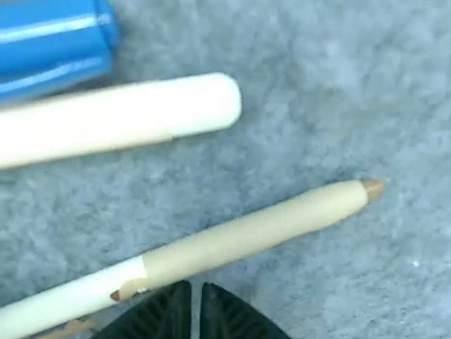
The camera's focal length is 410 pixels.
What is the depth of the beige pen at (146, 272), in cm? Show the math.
True size ≈ 1.0 cm
Endpoints: (140, 255), (153, 288)
Size in the image = √((153 − 140)² + (288 − 255)²) = 35 px
Depth = focal length × true size ÷ size in the image = 410 × 1.0 ÷ 35 = 11.7 cm
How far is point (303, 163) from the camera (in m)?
0.109
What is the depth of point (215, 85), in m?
0.084
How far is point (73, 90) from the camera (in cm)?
8.4
